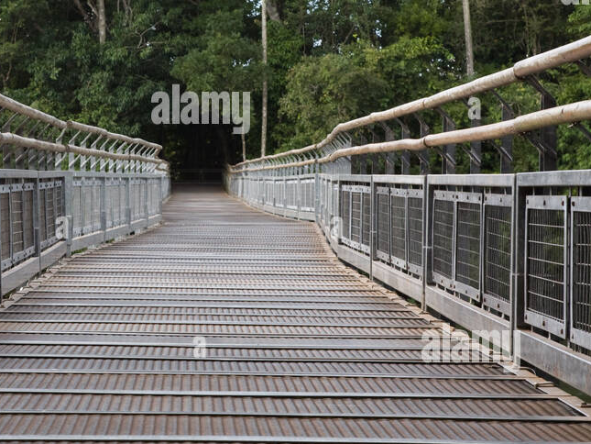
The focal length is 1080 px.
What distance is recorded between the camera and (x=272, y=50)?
39381 millimetres

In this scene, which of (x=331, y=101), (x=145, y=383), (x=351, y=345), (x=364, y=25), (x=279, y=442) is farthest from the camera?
(x=364, y=25)

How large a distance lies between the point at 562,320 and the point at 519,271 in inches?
19.0

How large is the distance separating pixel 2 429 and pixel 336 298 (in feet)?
13.6

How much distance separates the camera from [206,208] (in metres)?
25.1

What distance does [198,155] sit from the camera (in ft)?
163

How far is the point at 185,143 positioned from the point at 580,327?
150 ft

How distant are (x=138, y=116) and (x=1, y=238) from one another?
3460 centimetres

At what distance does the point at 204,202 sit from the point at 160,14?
1358 cm

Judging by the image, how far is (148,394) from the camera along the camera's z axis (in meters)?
4.07

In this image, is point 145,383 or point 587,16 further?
point 587,16

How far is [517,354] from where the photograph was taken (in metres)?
4.77

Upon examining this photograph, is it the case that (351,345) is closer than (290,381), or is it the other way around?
(290,381)

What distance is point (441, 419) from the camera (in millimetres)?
3821

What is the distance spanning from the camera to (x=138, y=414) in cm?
375

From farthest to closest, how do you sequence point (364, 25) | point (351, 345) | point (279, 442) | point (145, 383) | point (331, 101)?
point (364, 25) → point (331, 101) → point (351, 345) → point (145, 383) → point (279, 442)

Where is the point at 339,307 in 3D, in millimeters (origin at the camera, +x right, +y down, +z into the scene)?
(275, 542, 6948)

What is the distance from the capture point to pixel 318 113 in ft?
110

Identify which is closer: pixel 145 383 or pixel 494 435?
pixel 494 435

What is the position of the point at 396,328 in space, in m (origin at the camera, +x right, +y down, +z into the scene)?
(0.55, 0.59, 6.08)

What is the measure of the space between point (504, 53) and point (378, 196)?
33.0 meters

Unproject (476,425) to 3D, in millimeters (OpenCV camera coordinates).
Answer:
(605, 682, 3756)

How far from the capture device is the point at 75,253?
1074cm
